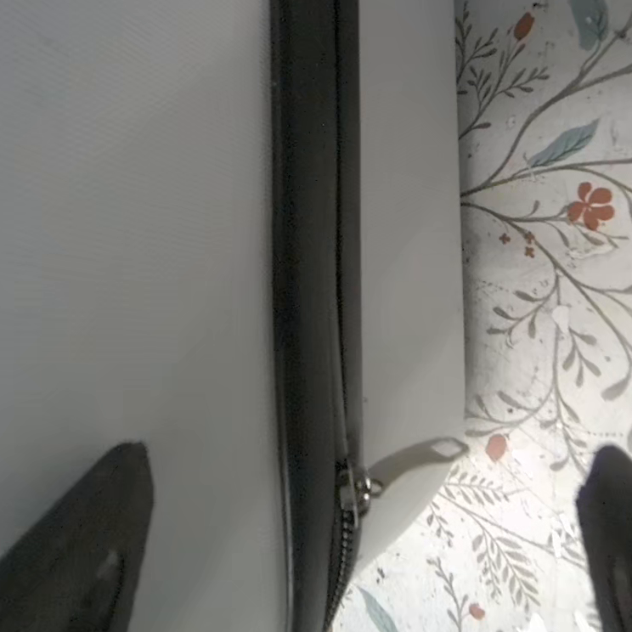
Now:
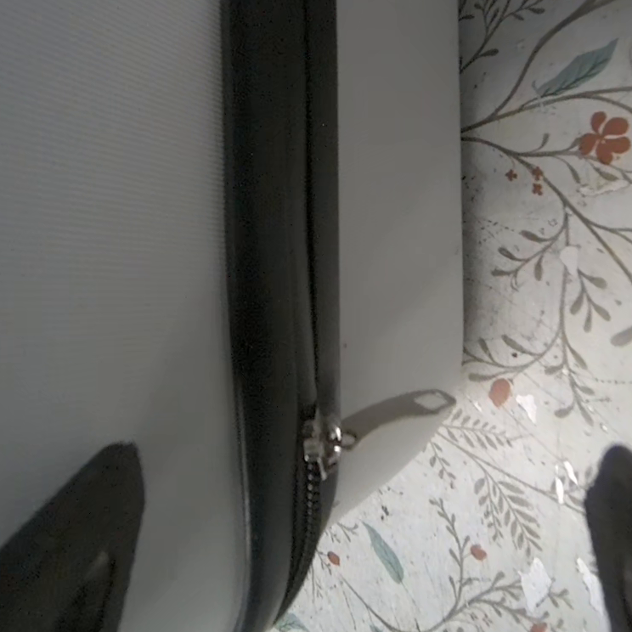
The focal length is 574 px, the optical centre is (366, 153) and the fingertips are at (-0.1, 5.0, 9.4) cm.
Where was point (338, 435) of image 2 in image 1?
[367, 484]
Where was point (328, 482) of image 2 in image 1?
[358, 530]
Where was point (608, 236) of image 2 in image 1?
[596, 296]
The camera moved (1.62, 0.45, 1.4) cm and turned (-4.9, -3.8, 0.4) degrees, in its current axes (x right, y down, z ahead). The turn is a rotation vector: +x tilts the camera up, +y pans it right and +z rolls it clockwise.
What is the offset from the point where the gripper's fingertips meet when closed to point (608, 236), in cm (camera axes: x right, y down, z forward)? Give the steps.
Match in image 1: (596, 296)
Lens distortion: small
Without the rotation = (596, 296) rotated by (4.9, 3.8, -0.4) degrees = (638, 246)
Parallax in x = 638 − 608 = 30 px
Pixels from centre = 638 − 366 = 272 px
Depth = (focal length × move right − pixels from centre × move ahead) / parallax = (574 × 1.62 − 272 × 1.4) / 30 = (929.88 − 380.8) / 30 = 549.08 / 30 = 18.3 cm
Right of the camera ≈ 7.8 cm
Down from the camera ≈ 2.5 cm
From the fingertips = (right, down, depth) − fingertips = (7.8, 2.5, 18.3) − (-0.1, 5.0, 9.4) = (7.9, -2.5, 8.9) cm
Would closing now pinch that exact spot? no
